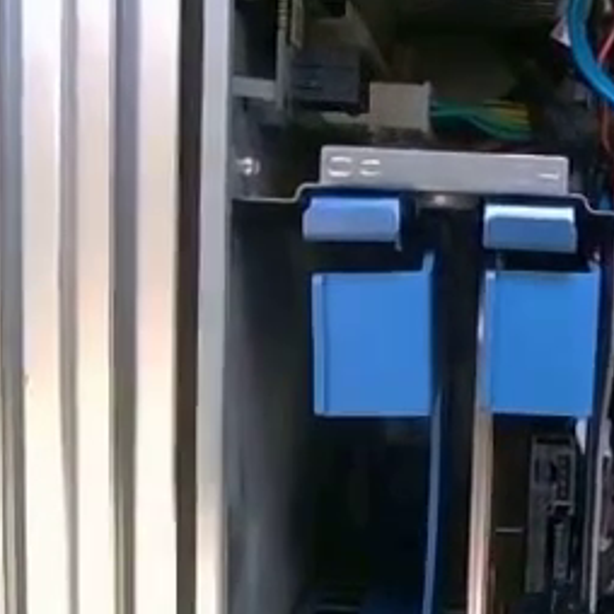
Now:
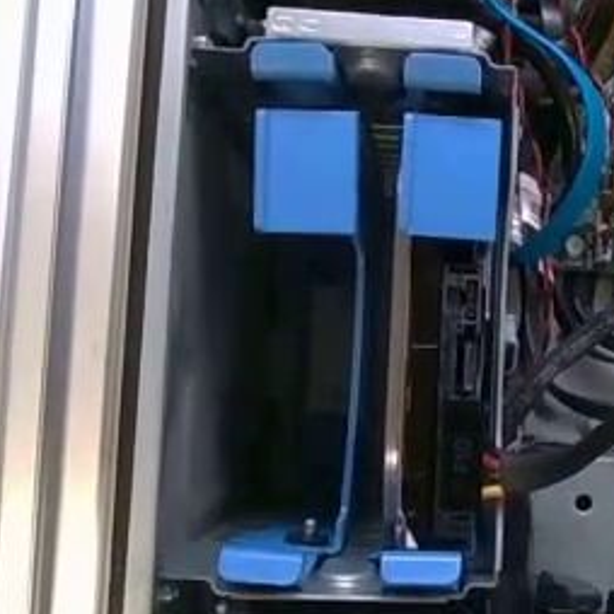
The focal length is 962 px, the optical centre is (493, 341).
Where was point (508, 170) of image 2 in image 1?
[609, 331]
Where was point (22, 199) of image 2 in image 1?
[73, 224]
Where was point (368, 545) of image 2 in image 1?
out of view
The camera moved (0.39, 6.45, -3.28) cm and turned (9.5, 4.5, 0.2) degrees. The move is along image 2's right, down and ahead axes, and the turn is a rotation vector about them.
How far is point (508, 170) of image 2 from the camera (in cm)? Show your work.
In image 1: (609, 331)
Lens distortion: small
With the camera's turn undone = (609, 331) rotated by (-9.5, -4.5, -0.2) degrees = (534, 491)
Parallax in y = 491 - 170 = 321 px
Pixels from centre = 491 - 341 = 150 px
Depth = (focal length × move down - pixels from centre × move ahead) / parallax = (962 × 6.45 - 150 × (-3.28)) / 321 = (6204.9 - (-492)) / 321 = 6696.9 / 321 = 20.9 cm
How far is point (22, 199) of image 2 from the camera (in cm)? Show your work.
In image 1: (73, 224)
Lens distortion: small
With the camera's turn undone = (73, 224) rotated by (-9.5, -4.5, -0.2) degrees = (-18, 384)
Parallax in y = 384 - 199 = 185 px
Pixels from centre = 384 - 341 = 43 px
Depth = (focal length × move down - pixels from centre × move ahead) / parallax = (962 × 6.45 - 43 × (-3.28)) / 185 = (6204.9 - (-141.04)) / 185 = 6345.94 / 185 = 34.3 cm
